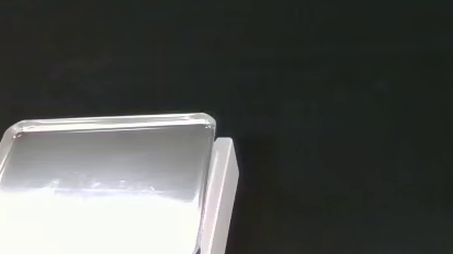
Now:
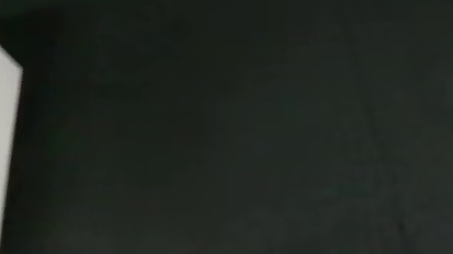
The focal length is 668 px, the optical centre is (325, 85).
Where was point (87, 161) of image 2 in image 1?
[280, 242]
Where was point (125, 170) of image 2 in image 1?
[307, 253]
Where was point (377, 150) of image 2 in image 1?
out of view
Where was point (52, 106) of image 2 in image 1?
[258, 202]
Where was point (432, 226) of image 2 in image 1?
out of view
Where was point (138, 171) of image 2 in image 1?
out of view
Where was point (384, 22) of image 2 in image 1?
out of view
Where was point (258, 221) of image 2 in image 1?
out of view
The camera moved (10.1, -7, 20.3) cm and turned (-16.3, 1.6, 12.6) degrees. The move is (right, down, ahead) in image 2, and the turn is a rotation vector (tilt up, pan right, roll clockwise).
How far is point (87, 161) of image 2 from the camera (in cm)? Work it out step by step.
Same point in image 1: (280, 242)
Lens distortion: small
With the camera's turn undone = (280, 242) rotated by (16.3, -1.6, -12.6) degrees = (277, 59)
Parallax in x = 277 − 87 = 190 px
Pixels from centre = 277 − 325 = -48 px
Depth = (focal length × move right − pixels from centre × move ahead) / parallax = (668 × 10.1 − (-48) × 20.3) / 190 = (6746.8 − (-974.4)) / 190 = 7721.2 / 190 = 40.6 cm
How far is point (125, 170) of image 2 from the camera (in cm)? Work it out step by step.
Same point in image 1: (307, 253)
Lens distortion: small
With the camera's turn undone = (307, 253) rotated by (16.3, -1.6, -12.6) degrees = (305, 63)
Parallax in x = 305 − 125 = 180 px
Pixels from centre = 305 − 325 = -20 px
Depth = (focal length × move right − pixels from centre × move ahead) / parallax = (668 × 10.1 − (-20) × 20.3) / 180 = (6746.8 − (-406)) / 180 = 7152.8 / 180 = 39.7 cm
